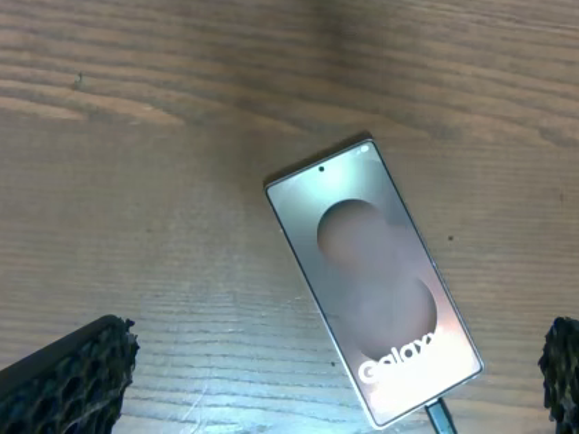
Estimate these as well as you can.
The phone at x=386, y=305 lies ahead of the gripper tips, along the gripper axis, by 14 centimeters.
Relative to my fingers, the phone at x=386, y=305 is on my right.
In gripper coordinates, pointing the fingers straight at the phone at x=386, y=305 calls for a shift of 3 centimeters to the right and 11 centimeters down.
